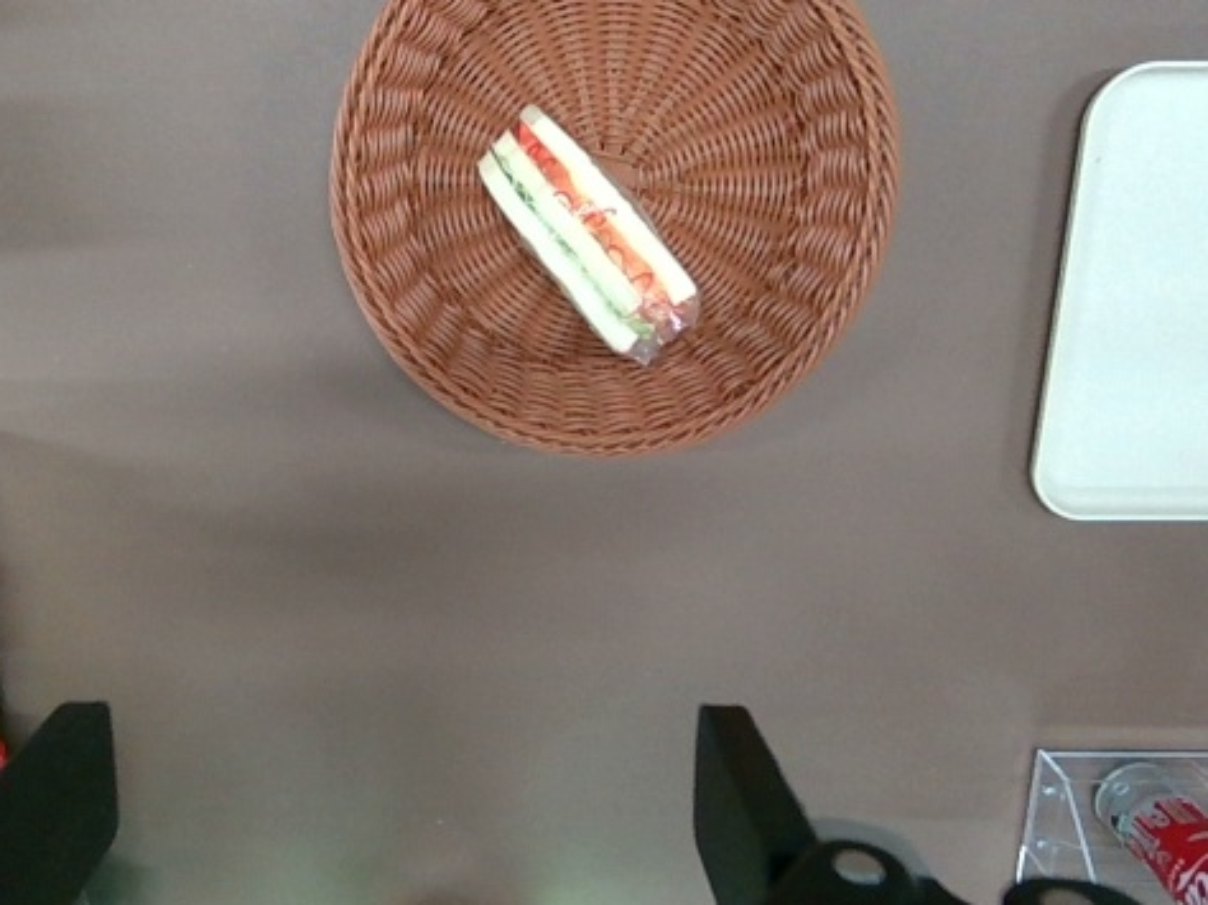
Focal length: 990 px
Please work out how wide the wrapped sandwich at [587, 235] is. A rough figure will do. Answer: about 5 centimetres
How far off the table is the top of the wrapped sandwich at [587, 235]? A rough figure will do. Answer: about 12 centimetres
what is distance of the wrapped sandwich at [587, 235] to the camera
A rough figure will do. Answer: about 48 centimetres
